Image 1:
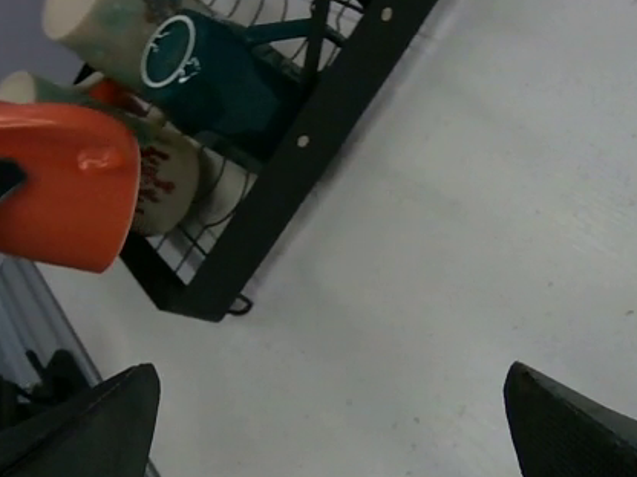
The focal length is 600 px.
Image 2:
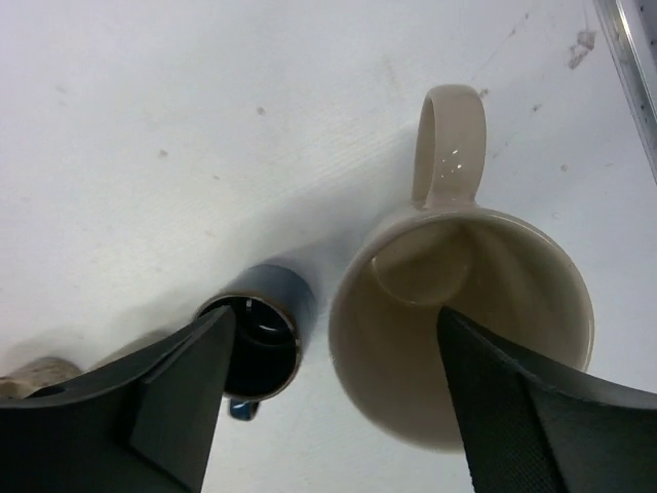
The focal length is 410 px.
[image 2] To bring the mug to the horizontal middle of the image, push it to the left.
